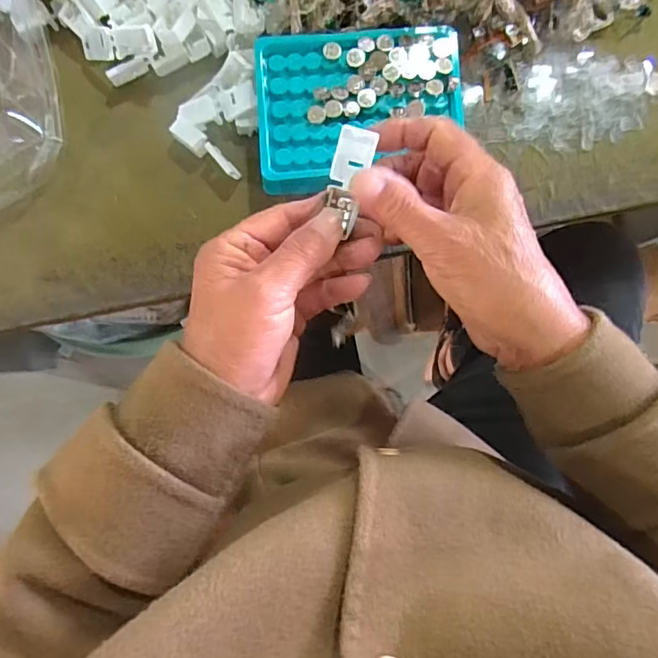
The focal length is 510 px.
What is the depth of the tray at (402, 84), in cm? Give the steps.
Edge pixels: (257, 110), (463, 110)
Physical size ≈ 13.6 cm
Size in pixels = 463 - 257 = 206 px
Distance from the camera = focal length * physical size / size in pixels = 510 * 13.6 / 206 = 33.7 cm
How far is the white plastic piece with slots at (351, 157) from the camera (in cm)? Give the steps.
Edge pixels: (361, 128), (344, 189)
Physical size ≈ 3.2 cm
Size in pixels = sqrt((361 - 344)^2 + (189 - 128)^2) = 63 px
Distance from the camera = focal length * physical size / size in pixels = 510 * 3.2 / 63 = 25.9 cm
